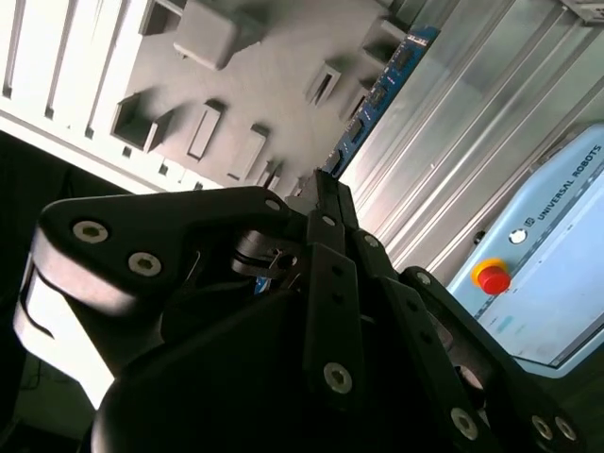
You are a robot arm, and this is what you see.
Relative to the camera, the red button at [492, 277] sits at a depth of 0.37 meters.
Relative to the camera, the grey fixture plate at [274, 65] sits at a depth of 0.33 meters.
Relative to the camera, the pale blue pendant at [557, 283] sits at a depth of 0.41 meters.
